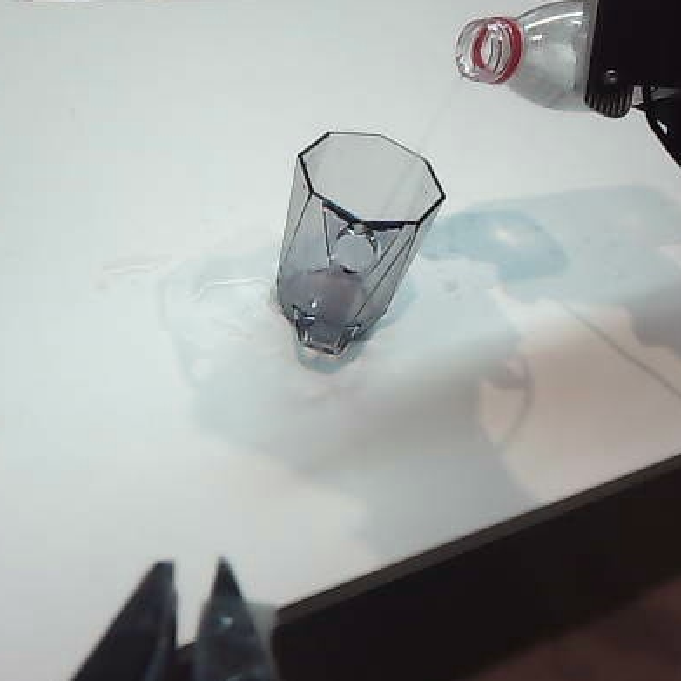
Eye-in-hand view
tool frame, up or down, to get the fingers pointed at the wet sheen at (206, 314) down
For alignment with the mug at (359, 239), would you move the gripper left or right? right
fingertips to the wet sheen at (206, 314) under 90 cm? yes
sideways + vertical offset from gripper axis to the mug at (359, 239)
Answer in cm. right 5.2 cm, down 10.0 cm
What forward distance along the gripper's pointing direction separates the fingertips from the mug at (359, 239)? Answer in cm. 29.9 cm
